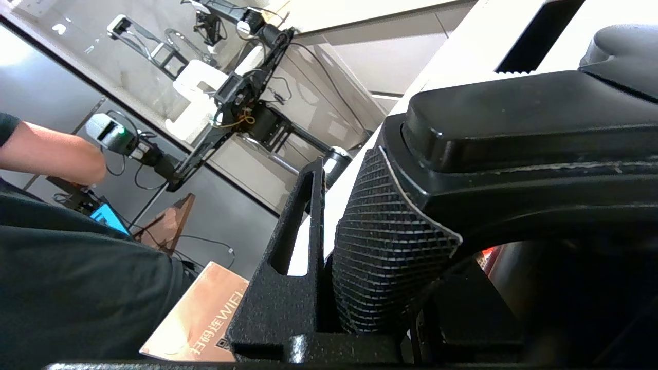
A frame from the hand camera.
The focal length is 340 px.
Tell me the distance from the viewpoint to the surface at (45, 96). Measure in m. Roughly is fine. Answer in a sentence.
In this image, the depth of the surface at (45, 96) is roughly 1.19 metres.
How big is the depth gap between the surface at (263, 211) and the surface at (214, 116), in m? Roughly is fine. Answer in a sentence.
The surface at (263, 211) is more remote from the camera than the surface at (214, 116) by 0.56 metres.
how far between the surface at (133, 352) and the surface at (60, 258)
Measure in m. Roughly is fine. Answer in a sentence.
Between the surface at (133, 352) and the surface at (60, 258), the distance is 0.19 metres.
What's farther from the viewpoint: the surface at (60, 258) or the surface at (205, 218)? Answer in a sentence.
Of the surface at (60, 258) and the surface at (205, 218), the more distant from the viewpoint is the surface at (205, 218).
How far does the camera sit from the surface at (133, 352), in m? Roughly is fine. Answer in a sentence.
Along the camera's viewing axis, the surface at (133, 352) is 0.56 metres out.
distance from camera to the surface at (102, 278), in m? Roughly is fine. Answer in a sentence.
The estimated depth of the surface at (102, 278) from the camera is 0.56 metres.
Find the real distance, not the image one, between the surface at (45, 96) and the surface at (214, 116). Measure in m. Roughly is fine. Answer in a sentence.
The estimated distance from the surface at (214, 116) to the surface at (45, 96) is 0.62 metres.
